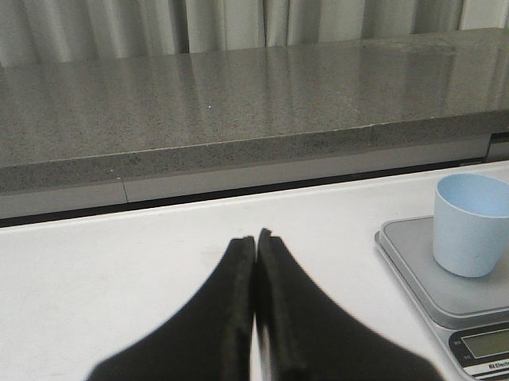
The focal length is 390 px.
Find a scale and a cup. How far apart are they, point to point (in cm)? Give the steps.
Scale: pixel (465, 309), depth ~ 35.9 cm
Cup: pixel (471, 218), depth ~ 34.5 cm
Difference in the image plane ~ 8.5 cm
Depth difference = 35.9 - 34.5 = 1.4 cm
Total distance = sqrt(difference in the image plane**2 + depth difference**2) = sqrt(8.5**2 + 1.4**2) = 8.6 cm
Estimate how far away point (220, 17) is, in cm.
108.3
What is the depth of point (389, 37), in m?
1.16
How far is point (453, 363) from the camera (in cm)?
33.5
